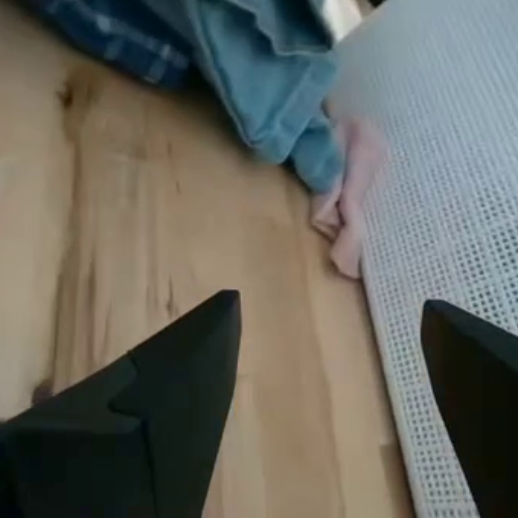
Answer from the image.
Prompt: Determine whether the plaid cloth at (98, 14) is positioned to the right of the gripper in the frame. True or false?
Response: false

Prompt: What is the forward (approach-axis) distance from the jaw tips to the plaid cloth in cm? No need to be exact. Digits only.
Response: 10

